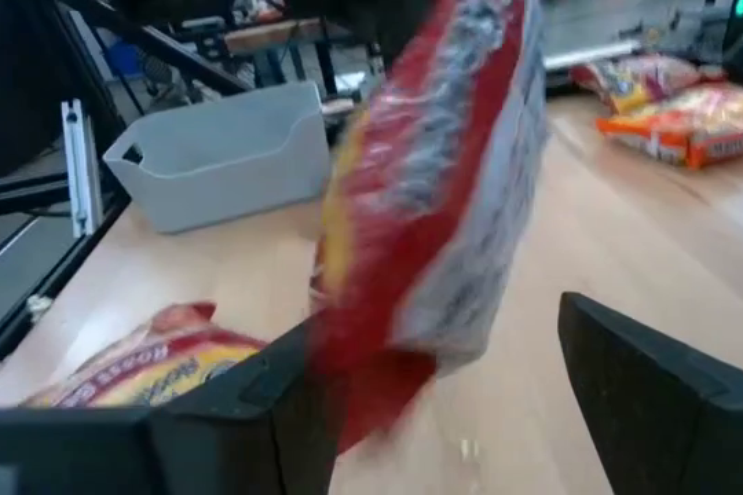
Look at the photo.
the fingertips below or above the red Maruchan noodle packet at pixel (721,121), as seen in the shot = below
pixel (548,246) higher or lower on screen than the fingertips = higher
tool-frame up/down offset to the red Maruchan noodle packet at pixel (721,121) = 25 mm up
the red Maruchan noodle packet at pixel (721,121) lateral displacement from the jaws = 238 mm right
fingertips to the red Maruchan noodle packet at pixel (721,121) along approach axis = 280 mm
